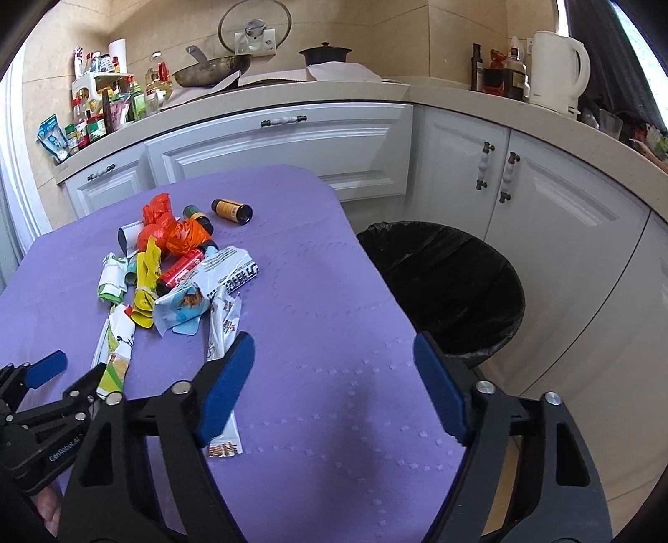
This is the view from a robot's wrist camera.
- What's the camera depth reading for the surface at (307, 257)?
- ~22.9 cm
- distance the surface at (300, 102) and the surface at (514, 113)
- ~52.8 cm
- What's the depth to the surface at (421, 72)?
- ~69.9 cm
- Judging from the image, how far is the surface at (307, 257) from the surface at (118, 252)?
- ~27.3 cm
